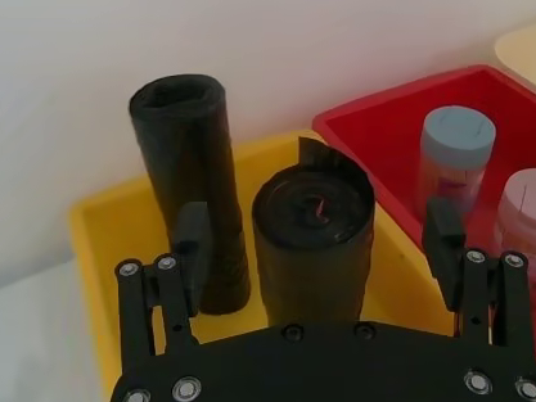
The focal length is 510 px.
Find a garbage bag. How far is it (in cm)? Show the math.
Location: (311, 287)
Opposite edges: (254, 233), (374, 228)
Apparent size = sqrt((374 - 254)^2 + (233 - 228)^2) = 120 px
True size ≈ 4.3 cm
Distance from the camera = focal length * true size / apparent size = 510 * 4.3 / 120 = 18.3 cm
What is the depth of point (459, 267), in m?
0.15
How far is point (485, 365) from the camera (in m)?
0.12
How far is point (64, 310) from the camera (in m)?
0.34
